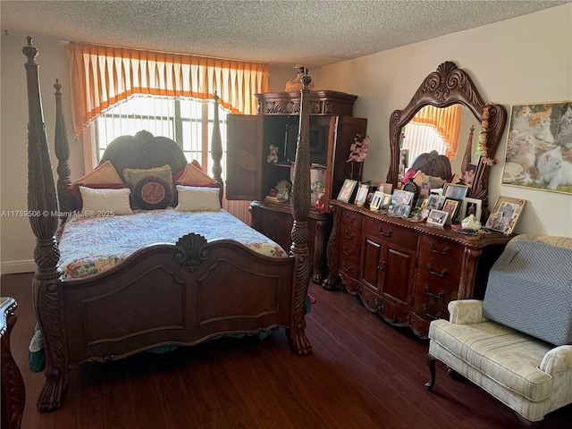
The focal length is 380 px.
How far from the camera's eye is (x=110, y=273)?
2248 millimetres

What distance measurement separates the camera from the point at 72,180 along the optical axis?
4.25 metres

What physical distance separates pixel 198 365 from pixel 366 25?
2801 millimetres

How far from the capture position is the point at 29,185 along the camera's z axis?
6.64 feet

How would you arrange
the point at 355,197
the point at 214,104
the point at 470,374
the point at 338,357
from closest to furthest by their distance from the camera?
the point at 470,374 < the point at 338,357 < the point at 355,197 < the point at 214,104

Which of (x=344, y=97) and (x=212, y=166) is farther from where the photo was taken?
(x=212, y=166)

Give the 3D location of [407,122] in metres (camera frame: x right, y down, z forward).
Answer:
(1.12, -0.84, 3.52)

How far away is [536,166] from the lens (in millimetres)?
2545

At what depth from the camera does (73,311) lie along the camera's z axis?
7.21 ft

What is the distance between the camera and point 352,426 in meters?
2.10

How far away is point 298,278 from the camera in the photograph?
9.04 feet

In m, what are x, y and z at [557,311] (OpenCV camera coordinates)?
(1.45, 0.52, 2.04)

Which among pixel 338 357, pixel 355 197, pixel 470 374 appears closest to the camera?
pixel 470 374

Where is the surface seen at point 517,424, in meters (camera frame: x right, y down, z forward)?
(1.31, 1.19, 2.16)

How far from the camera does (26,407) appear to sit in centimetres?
213

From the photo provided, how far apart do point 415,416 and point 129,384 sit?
173 centimetres

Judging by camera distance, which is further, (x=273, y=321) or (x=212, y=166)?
(x=212, y=166)

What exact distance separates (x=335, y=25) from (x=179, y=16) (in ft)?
3.98

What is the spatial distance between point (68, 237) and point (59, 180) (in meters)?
1.33

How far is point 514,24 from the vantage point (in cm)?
265

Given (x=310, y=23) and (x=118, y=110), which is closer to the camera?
(x=310, y=23)

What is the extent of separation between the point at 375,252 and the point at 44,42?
3.95 meters

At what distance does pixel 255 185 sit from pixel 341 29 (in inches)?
82.0
